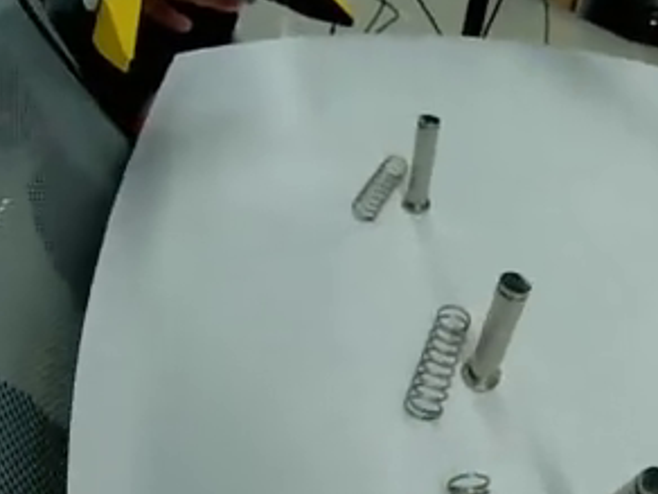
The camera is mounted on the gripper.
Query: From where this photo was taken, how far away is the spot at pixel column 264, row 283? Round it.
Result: ~0.23 m
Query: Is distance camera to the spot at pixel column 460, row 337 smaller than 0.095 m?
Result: No
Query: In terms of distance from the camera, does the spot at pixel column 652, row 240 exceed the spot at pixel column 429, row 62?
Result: No
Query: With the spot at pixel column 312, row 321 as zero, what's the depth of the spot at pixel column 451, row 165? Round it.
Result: ~0.10 m
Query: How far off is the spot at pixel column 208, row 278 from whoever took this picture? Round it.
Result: ~0.24 m
